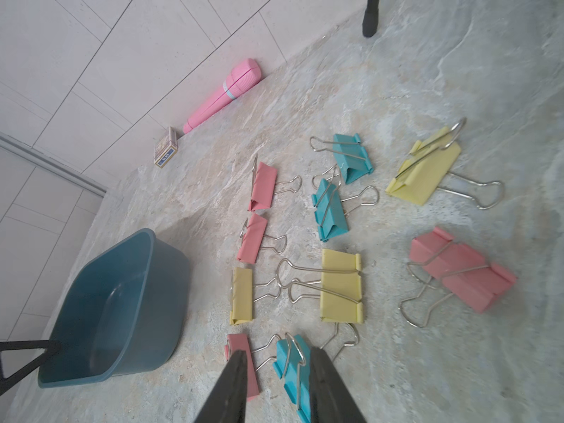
Which of the two, the point at [360, 383] or the point at [359, 83], is further from the camera? Format: JSON
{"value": "point at [359, 83]"}

Tell me by how much the point at [415, 139] is farther from the camera than the point at [361, 375]. (Unit: inches) Format: JSON
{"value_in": 2.3}

Depth estimate for the teal clip at [293, 371], please. (Unit: inches) Format: JSON
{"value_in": 6.8}

Tell me the distance from the viewpoint to the point at [124, 303]. (Unit: inches) Format: JSON
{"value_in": 15.0}

I'd like to know which is nearer the camera: the point at [338, 404] or the point at [355, 55]. Format: JSON
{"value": "point at [338, 404]"}

How much is the distance from the point at [361, 375] to the teal clip at [293, 371] in inches? Format: JSON
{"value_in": 1.9}

